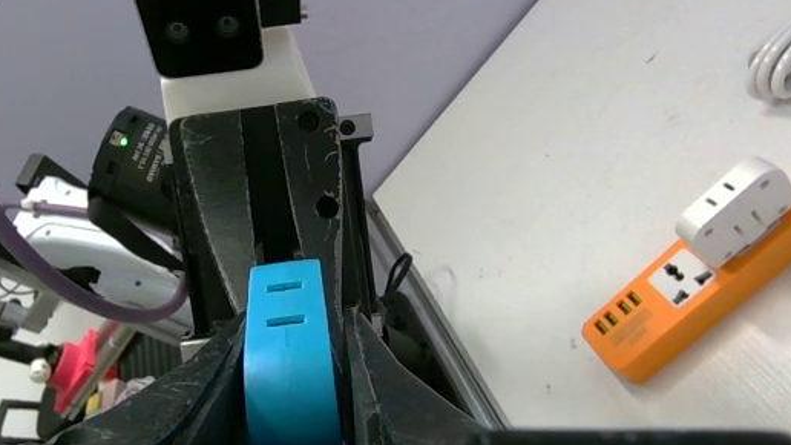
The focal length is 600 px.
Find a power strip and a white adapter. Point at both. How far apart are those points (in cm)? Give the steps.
Power strip: pixel (679, 298), depth ≈ 41.0 cm
White adapter: pixel (754, 195), depth ≈ 35.6 cm
Gap in the image plane ≈ 6.7 cm
Depth gap = 41.0 − 35.6 = 5.4 cm
Straight-line distance = √(gap in the image plane² + depth gap²) = √(6.7² + 5.4²) = 8.6 cm
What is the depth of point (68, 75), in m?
0.653
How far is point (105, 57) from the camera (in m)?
0.651
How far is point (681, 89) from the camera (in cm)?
51.9
